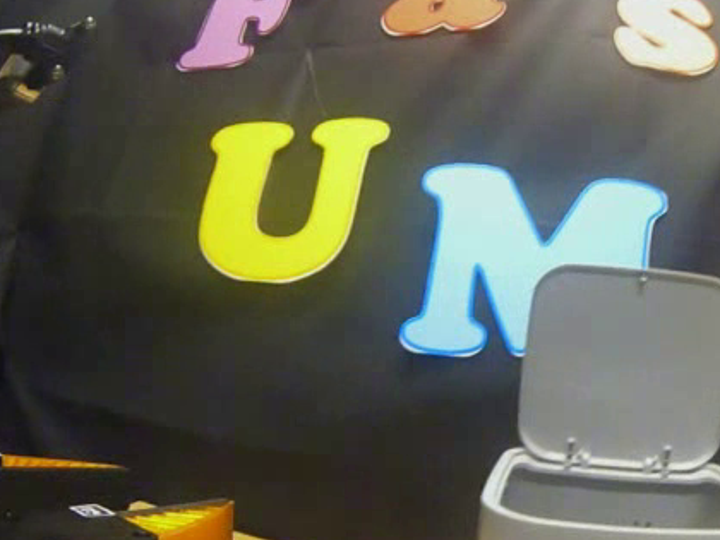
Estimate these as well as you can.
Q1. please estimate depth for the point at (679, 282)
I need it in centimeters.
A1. about 42.2 centimeters

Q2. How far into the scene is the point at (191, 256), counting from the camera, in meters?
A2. about 0.869 meters

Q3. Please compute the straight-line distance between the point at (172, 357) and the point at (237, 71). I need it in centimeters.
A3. about 56.9 centimeters

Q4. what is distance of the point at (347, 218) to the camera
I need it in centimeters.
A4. about 81.5 centimeters

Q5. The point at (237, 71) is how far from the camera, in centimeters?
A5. about 95.0 centimeters

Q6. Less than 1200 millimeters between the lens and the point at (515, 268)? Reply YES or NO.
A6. YES

